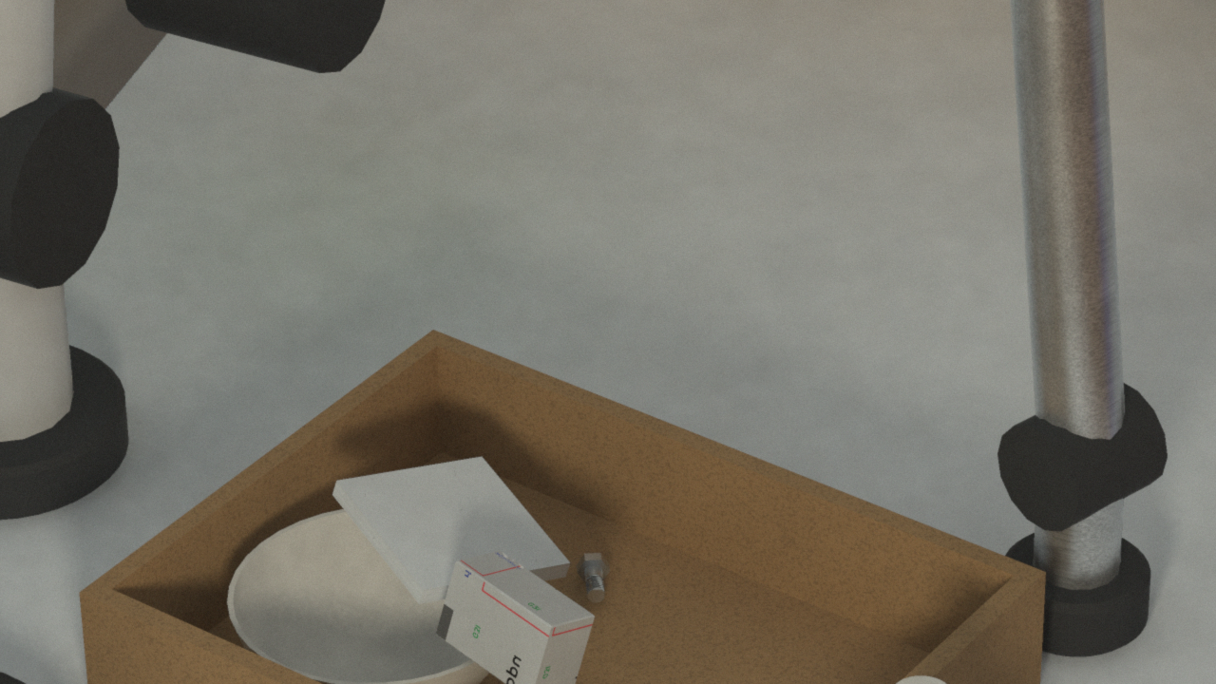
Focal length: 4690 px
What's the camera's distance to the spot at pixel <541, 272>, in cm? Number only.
281

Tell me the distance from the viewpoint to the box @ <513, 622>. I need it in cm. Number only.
236

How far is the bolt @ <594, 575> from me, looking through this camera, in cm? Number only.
253

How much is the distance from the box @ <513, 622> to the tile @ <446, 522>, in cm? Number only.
12

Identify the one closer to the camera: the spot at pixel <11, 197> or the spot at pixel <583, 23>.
spot at pixel <11, 197>

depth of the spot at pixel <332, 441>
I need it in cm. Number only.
255

